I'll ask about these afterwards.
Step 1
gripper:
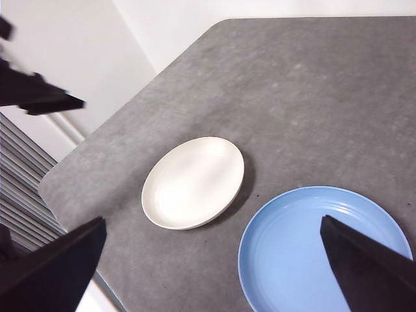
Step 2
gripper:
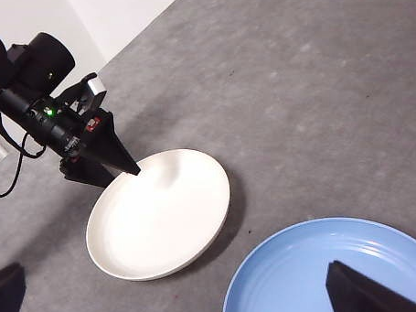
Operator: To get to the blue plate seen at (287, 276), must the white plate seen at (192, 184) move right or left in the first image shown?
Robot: right
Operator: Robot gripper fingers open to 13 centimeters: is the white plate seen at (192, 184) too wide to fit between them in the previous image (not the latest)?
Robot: Yes
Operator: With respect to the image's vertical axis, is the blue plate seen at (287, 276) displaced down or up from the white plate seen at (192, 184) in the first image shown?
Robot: down
